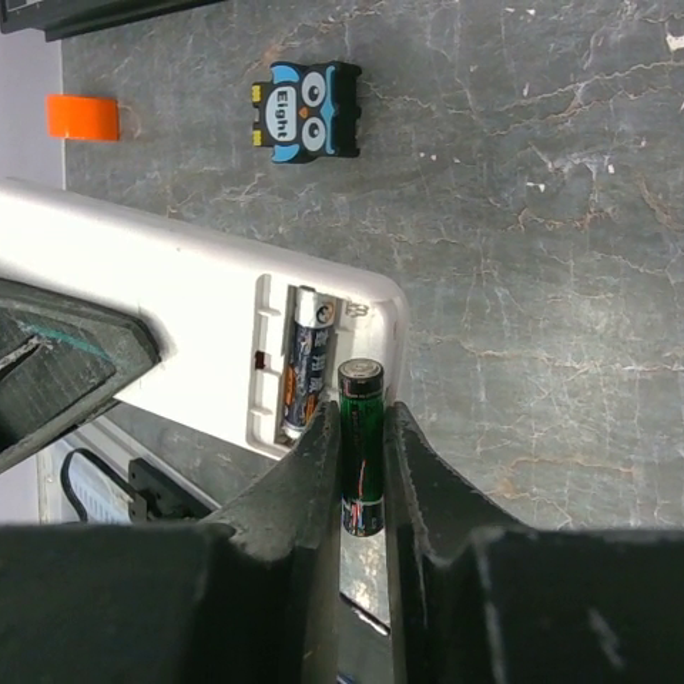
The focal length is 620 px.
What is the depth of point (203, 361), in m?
0.158
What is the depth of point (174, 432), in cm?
51.9
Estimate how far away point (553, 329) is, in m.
0.288
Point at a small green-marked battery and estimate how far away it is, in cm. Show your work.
Pixel: (359, 374)
Edge pixels: (360, 358), (365, 536)
Size in pixels = √((365 - 360)² + (536 - 358)²) = 178 px
Physical size ≈ 3.9 cm
Distance = focal length · physical size / size in pixels = 620 · 3.9 / 178 = 13.6 cm
